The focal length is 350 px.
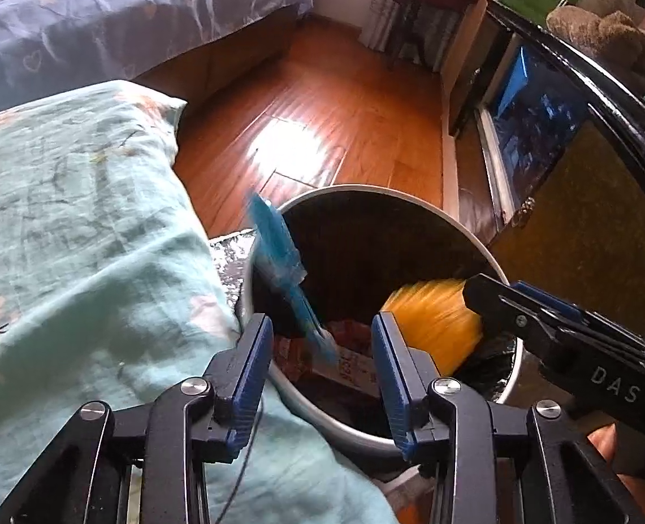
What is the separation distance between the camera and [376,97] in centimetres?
147.7

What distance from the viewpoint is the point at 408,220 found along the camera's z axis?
0.30m

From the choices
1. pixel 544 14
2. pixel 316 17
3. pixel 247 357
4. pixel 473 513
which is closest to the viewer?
pixel 473 513

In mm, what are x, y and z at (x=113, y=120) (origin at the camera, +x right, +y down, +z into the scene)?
(-169, -111, 228)

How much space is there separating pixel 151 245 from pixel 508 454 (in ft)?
0.58

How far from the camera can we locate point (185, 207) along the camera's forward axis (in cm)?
22.5

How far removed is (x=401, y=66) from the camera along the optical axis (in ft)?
6.10

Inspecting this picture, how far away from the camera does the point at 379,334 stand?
0.352 ft

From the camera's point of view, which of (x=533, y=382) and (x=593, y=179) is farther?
(x=533, y=382)

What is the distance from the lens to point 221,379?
9.0 cm

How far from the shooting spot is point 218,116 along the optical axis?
1088 mm

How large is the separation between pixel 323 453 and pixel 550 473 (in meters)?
0.12

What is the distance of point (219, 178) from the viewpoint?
911 millimetres

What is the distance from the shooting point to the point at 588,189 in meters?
0.33

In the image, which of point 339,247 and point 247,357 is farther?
point 339,247

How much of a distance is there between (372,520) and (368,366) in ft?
0.73

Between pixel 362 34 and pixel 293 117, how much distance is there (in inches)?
51.07

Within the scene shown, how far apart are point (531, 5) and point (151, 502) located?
1524mm

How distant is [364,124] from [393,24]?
111.6 cm

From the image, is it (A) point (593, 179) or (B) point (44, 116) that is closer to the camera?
(B) point (44, 116)

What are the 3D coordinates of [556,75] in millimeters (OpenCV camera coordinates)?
(483, -368, 519)

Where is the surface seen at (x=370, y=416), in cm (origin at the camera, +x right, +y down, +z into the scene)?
(4.6, 14.8, 31.0)

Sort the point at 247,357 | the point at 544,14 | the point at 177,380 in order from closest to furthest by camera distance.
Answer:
the point at 247,357, the point at 177,380, the point at 544,14
